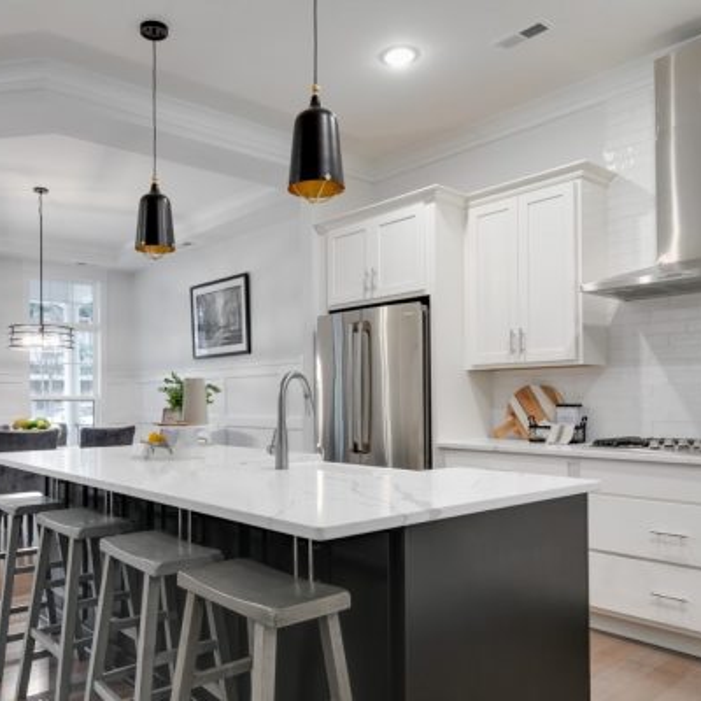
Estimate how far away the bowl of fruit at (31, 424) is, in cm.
528.7
